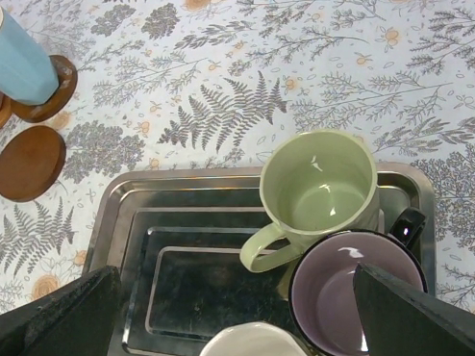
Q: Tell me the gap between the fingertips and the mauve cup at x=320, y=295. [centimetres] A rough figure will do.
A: Estimated at 17 cm.
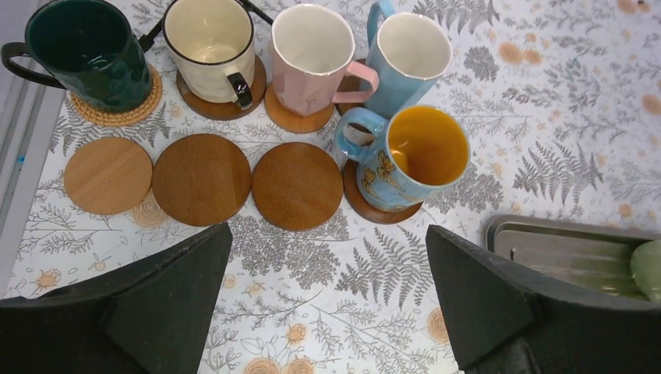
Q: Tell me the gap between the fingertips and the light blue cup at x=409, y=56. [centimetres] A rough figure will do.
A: Estimated at 30 cm.
